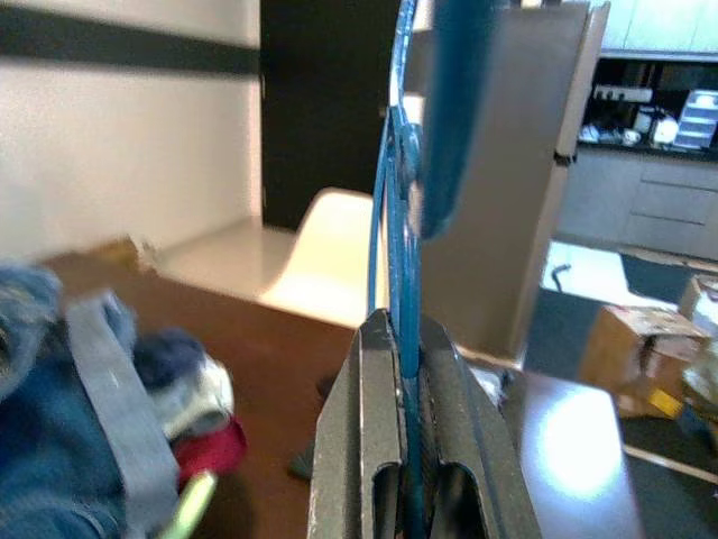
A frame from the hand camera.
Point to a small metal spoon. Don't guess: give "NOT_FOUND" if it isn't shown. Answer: NOT_FOUND
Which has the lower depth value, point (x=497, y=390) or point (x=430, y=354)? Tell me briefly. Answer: It's point (x=430, y=354).
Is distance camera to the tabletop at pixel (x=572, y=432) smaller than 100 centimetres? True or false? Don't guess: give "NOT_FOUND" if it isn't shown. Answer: true
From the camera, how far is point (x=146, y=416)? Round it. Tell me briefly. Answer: The depth is 32 centimetres.
